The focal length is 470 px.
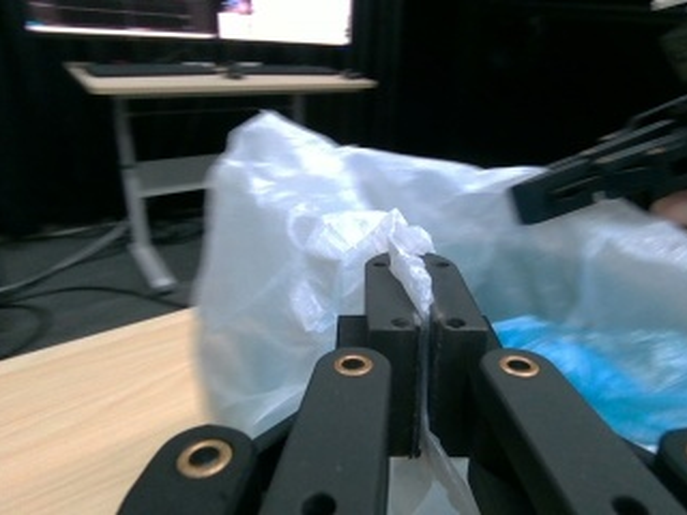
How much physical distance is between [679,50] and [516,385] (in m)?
0.249

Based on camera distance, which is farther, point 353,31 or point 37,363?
point 353,31

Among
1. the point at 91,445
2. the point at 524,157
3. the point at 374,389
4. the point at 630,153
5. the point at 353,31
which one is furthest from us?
the point at 353,31

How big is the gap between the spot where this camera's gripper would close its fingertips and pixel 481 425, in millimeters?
45

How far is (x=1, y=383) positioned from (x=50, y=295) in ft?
5.167

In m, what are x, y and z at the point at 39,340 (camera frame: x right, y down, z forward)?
(-0.992, 0.271, 1.563)

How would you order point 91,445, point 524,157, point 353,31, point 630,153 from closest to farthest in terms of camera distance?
point 630,153, point 91,445, point 524,157, point 353,31

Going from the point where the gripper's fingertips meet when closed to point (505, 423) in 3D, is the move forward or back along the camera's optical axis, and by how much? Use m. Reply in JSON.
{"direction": "back", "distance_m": 0.052}

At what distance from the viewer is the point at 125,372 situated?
1.473 feet

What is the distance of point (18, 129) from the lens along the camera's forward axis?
6.095 feet

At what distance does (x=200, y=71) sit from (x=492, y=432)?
1866mm

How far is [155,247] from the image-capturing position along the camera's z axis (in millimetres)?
2127

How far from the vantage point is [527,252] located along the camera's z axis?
0.780ft

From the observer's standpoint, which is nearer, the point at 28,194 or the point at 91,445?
the point at 91,445

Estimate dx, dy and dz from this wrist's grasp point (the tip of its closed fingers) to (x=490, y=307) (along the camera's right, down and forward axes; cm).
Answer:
(6.5, 2.0, 13.6)

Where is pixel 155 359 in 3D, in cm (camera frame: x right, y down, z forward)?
(-18.4, 10.1, 46.7)

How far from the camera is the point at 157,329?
510 millimetres

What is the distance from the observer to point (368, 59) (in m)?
2.198

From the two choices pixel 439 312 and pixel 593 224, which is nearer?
pixel 439 312

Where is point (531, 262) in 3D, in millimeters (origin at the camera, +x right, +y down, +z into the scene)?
(98, 3, 237)

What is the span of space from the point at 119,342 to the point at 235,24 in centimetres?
170.3

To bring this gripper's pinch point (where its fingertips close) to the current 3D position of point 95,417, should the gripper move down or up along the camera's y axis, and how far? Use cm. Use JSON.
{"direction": "down", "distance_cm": 12.7}

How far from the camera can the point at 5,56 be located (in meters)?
1.741

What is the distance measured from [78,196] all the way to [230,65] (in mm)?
891

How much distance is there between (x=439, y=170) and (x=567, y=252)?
7.6 centimetres

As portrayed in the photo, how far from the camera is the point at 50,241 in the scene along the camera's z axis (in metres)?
2.111

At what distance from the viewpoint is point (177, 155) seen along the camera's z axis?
208.6 cm
